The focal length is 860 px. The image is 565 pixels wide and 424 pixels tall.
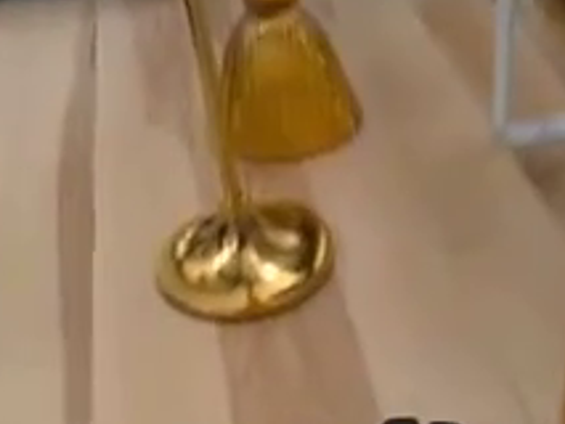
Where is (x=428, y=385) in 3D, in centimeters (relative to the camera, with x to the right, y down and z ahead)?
(4.7, 5.5, 26.6)

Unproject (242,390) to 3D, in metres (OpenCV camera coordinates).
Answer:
(-0.012, 0.058, 0.275)

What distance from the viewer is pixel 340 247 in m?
0.328

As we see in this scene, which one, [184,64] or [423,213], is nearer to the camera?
[423,213]

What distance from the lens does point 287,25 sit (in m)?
0.374

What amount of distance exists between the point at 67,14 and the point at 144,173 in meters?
0.197

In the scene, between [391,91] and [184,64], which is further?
[184,64]

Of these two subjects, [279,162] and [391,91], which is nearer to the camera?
[279,162]

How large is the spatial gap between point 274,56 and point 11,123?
0.147 meters

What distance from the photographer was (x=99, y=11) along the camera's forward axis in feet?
1.771

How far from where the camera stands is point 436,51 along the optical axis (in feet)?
1.466

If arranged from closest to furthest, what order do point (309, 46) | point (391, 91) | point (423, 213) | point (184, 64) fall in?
1. point (423, 213)
2. point (309, 46)
3. point (391, 91)
4. point (184, 64)

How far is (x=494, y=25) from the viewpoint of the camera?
0.464m

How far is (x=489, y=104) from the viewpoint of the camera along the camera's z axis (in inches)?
15.74

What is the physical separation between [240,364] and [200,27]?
108mm

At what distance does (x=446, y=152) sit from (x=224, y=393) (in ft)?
0.513

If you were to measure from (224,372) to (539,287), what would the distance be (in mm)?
114

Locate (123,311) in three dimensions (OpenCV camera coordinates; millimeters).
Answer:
(-57, 37, 314)

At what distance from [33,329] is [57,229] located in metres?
0.060

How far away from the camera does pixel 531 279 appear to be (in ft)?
0.986

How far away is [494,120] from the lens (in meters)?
0.385

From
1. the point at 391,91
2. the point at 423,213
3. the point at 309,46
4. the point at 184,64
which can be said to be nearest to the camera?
the point at 423,213

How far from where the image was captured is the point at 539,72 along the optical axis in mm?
415
